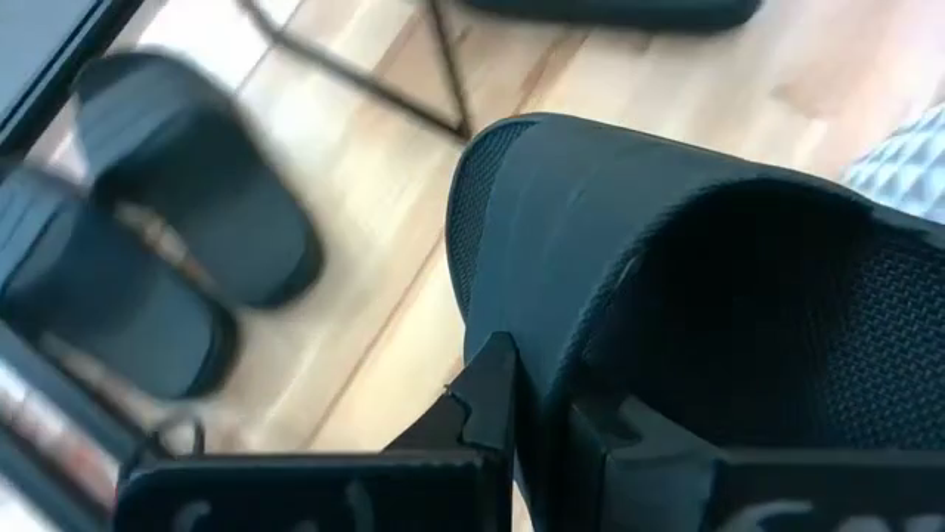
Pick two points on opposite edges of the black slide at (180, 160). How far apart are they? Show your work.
Actual size ≈ 23.5 cm
Edges: (78, 81), (319, 268)
Size in the image = √((319 - 78)² + (268 - 81)²) = 305 px
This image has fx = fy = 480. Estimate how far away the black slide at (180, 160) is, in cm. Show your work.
Depth = focal length × actual size / size in the image = 480 × 23.5 / 305 = 37.0 cm
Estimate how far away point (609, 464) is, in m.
0.055
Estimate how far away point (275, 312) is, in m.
0.347
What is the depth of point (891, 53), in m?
0.357
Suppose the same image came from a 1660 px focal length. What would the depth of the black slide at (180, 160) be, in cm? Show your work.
Depth = focal length × actual size / size in the image = 1660 × 23.5 / 305 = 127.9 cm
